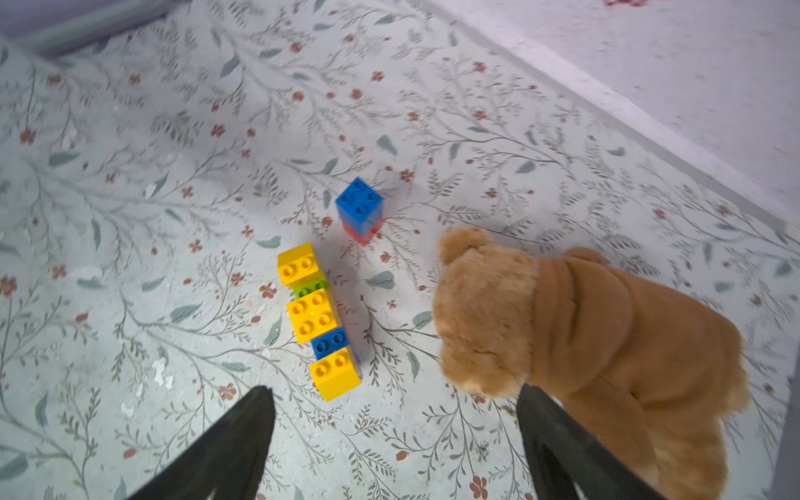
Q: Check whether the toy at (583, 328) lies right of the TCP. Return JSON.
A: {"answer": true}
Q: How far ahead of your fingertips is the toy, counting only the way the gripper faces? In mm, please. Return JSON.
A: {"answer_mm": 96}
